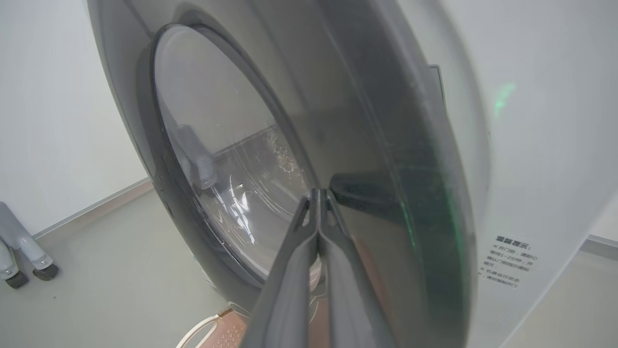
the depth at the point at (560, 49)?
About 98 millimetres from the camera.

The point at (81, 292) is less than 290 millimetres from camera, true?
no

Compared with the point at (518, 118), is the point at (56, 90) farther from the camera?
yes

I'd like the distance from the camera to the point at (506, 267).
Roughly 163 millimetres from the viewpoint.

What depth does the camera see the point at (479, 31) at?
It's roughly 114 millimetres from the lens.

In this picture, how far from the camera is the point at (49, 246)?
I'd estimate 804 millimetres.

